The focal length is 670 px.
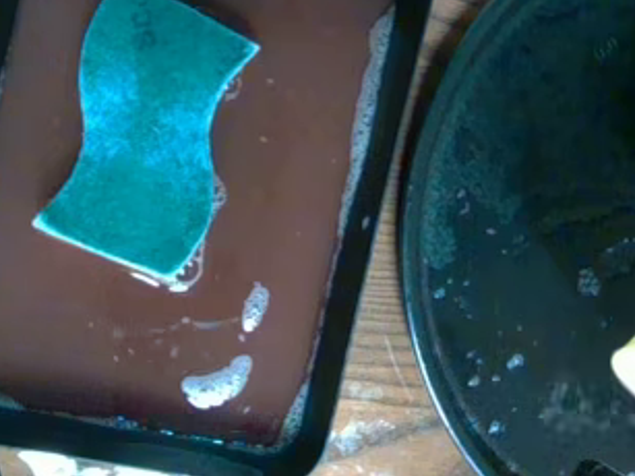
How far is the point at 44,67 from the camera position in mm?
301

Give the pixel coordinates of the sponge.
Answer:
[147,131]

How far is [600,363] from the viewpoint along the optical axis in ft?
1.219

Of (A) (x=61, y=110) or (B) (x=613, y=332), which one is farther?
(B) (x=613, y=332)

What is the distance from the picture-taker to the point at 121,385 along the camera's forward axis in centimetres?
31.7

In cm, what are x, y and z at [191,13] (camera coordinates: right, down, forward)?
(-5.9, -10.3, 31.0)

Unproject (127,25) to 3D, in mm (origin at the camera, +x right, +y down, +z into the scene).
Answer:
(-86, -96, 302)

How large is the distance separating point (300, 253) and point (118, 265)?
0.088 metres

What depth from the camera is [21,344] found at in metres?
0.306

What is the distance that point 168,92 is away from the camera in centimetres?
30.0

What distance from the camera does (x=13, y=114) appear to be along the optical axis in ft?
0.982

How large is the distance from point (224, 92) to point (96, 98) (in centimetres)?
5.9

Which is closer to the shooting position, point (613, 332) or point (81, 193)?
point (81, 193)

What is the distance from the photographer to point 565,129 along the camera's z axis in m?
0.360

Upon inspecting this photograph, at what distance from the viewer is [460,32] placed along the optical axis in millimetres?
349

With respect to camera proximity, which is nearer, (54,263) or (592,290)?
(54,263)

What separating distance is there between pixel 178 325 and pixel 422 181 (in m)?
0.139

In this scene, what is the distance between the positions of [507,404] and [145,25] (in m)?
0.263
